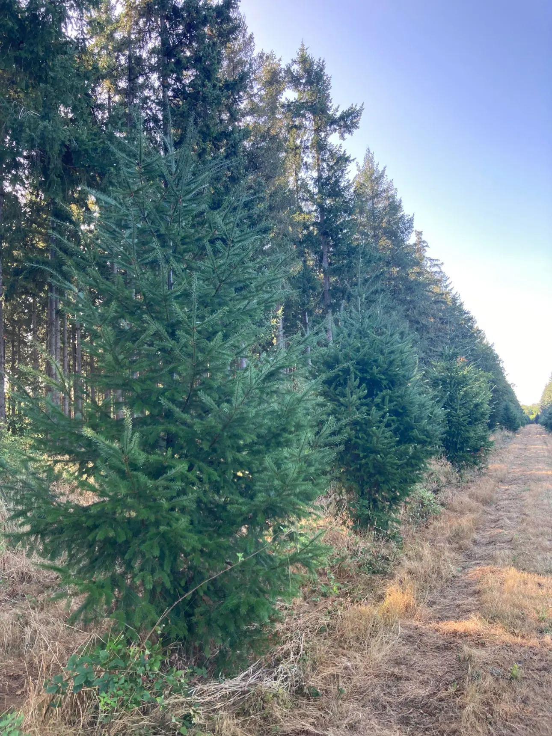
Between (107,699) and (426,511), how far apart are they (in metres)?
8.23

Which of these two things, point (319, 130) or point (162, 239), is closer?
point (162, 239)

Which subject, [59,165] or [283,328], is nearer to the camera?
[59,165]

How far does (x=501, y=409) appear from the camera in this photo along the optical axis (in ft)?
128

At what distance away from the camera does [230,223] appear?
4.27 meters

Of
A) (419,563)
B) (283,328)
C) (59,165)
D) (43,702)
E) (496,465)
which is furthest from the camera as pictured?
(283,328)

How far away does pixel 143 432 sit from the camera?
3512mm

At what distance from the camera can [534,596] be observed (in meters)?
5.20

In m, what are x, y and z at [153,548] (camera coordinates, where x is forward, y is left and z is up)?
(2.83, 0.81, -1.19)

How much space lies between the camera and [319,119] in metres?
21.4

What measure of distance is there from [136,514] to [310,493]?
1.36 m

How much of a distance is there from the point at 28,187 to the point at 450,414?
15399mm

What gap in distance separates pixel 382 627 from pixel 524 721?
1.66 meters

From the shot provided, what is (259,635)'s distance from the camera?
3.52m

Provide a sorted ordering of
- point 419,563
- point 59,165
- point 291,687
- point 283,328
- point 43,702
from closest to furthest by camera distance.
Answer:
point 43,702 → point 291,687 → point 419,563 → point 59,165 → point 283,328

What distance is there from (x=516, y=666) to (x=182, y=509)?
3250 mm

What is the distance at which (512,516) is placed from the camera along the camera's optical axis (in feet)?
32.2

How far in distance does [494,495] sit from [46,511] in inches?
499

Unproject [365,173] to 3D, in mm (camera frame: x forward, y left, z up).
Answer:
(30172, -6295, 13753)

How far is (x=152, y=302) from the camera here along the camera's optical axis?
3.68 meters

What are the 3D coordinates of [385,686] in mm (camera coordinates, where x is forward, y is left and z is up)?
(3803, -972, -2833)

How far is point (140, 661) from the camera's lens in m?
3.01

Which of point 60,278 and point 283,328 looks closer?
point 60,278
